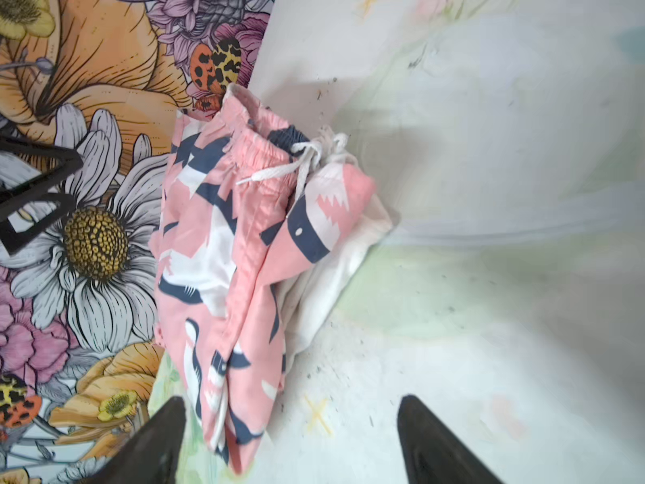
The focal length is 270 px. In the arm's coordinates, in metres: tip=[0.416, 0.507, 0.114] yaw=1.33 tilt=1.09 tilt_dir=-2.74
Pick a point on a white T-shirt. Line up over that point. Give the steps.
White T-shirt: at (331, 268)
Going straight down, the gripper lands at: (414, 386)
Gap right in the picture ≈ -0.041 m
Gap up in the picture ≈ 0.070 m
Picture right, in the arm's axes = (cos(yaw), sin(yaw)) = (cos(1.33), sin(1.33)) = (0.238, 0.971)
Picture up, in the arm's axes = (-sin(yaw), cos(yaw)) = (-0.971, 0.238)
Move = gap right · picture right + gap up · picture up = -0.041 · (0.238, 0.971) + 0.070 · (-0.971, 0.238) = (-0.078, -0.023) m
New position = tip + move = (0.416, 0.507) + (-0.078, -0.023) = (0.338, 0.484) m
Distance to move = √((-0.078)² + (-0.023)²) = 0.081 m
Already lined up (within 0.02 m)? 0.081 ≥ 0.02, so no
